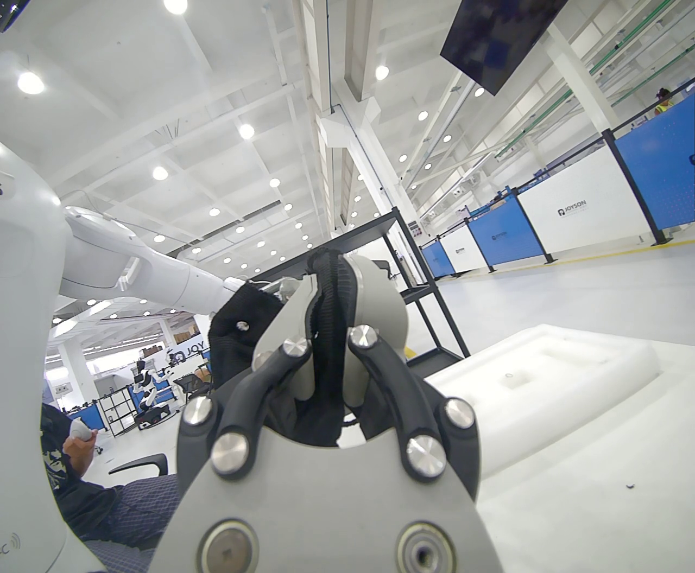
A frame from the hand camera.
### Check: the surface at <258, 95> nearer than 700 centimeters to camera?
Yes

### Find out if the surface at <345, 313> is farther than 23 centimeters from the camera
No

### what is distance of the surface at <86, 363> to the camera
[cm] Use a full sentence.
From the viewpoint of this photo, the surface at <86, 363> is 528 centimeters away.

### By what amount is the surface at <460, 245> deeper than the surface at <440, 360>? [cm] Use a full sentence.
Relative to the surface at <440, 360>, the surface at <460, 245> is further back by 345 centimeters.

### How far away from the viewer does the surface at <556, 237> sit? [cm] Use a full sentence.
The range from the camera to the surface at <556, 237> is 299 centimeters.

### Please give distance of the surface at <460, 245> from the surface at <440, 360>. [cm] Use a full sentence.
The actual distance between the surface at <460, 245> and the surface at <440, 360> is close to 400 centimeters.

